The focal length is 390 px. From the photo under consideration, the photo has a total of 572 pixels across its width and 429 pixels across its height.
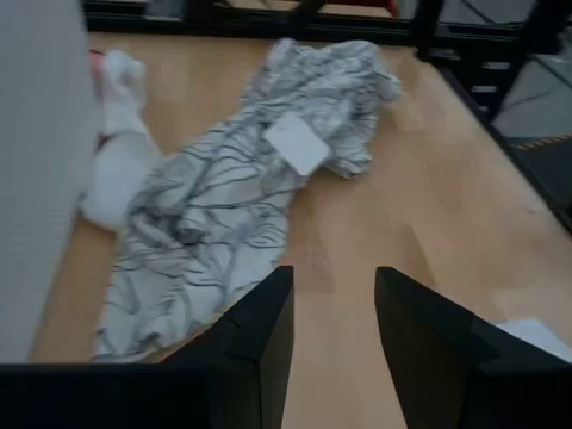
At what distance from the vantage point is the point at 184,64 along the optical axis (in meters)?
0.52

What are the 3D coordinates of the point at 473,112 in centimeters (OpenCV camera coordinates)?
(25.3, -13.7, 50.8)

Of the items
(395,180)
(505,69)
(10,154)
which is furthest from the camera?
(505,69)

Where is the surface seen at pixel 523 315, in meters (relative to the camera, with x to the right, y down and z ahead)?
(0.190, 0.080, 0.297)

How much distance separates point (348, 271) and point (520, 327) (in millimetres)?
135

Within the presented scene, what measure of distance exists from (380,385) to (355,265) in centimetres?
9.8

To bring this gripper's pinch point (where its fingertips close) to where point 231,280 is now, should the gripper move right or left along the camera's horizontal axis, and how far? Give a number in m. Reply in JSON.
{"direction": "left", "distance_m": 0.053}

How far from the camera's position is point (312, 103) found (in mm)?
352

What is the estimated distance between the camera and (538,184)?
40.7cm

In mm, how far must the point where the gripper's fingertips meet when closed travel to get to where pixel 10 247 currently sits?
189

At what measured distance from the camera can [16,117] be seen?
213mm

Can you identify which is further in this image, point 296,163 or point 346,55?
point 346,55

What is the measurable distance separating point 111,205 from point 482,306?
1.009 ft

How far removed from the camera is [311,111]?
1.129 ft

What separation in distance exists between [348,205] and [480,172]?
0.17 m

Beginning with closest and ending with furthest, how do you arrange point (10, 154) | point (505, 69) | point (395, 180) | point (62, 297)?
point (10, 154)
point (62, 297)
point (395, 180)
point (505, 69)

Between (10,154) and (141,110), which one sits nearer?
(10,154)

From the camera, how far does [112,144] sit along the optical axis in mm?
369

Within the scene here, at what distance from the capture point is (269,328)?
70 millimetres

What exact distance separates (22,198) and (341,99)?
0.900 feet

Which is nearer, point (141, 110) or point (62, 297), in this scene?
point (62, 297)

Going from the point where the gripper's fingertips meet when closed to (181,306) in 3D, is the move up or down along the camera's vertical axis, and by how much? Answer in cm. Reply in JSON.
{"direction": "down", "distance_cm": 4.0}

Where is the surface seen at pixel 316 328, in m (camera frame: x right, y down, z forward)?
(0.022, 0.081, 0.274)

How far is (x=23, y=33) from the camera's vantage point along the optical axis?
0.23m

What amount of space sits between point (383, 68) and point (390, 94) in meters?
0.03

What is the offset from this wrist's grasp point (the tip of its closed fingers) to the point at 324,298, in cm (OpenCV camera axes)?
(1.5, 4.4, 18.3)

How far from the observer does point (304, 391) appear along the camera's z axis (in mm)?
243
